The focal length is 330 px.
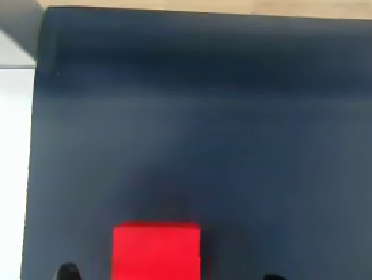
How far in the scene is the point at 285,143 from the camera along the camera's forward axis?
18.6 centimetres

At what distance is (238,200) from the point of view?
0.181 metres

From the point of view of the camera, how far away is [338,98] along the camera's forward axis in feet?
0.624

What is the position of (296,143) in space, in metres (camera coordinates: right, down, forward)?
(0.063, 0.002, 0.186)

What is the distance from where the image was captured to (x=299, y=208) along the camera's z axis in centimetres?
18.0

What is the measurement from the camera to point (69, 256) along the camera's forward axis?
176mm

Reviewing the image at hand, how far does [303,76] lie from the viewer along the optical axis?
192 mm

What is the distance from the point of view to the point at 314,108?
0.189 m

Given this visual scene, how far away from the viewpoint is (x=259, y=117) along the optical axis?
0.619 ft

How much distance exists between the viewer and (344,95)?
190 millimetres
